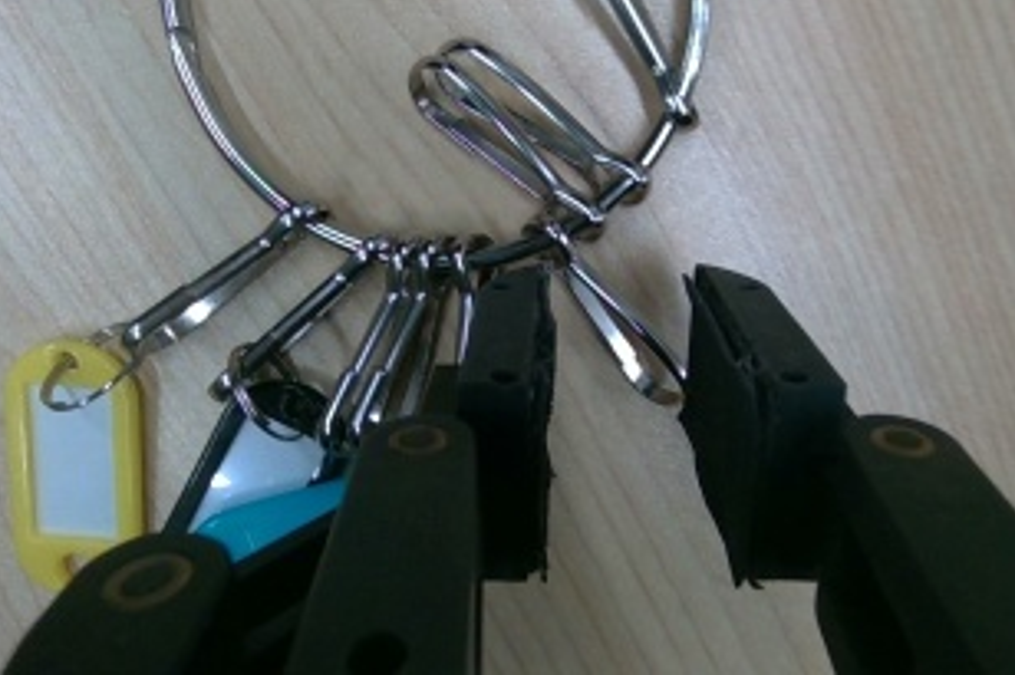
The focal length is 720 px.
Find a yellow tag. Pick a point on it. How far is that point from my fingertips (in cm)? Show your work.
Where the fingertips would meet: pixel (615, 321), depth ≈ 11.2 cm
Yellow tag: pixel (67, 462), depth ≈ 12.0 cm
Forward = object depth - fingertip depth = 12.0 - 11.2 = 0.8 cm
Right of the fingertips ≈ -9.2 cm
Down from the fingertips ≈ 2.5 cm
Total distance = √(forward² + right² + down²) = √(0.8² + (-9.2)² + 2.5²) = 9.6 cm
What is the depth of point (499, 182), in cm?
11.9
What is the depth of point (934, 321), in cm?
12.7
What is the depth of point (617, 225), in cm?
12.2
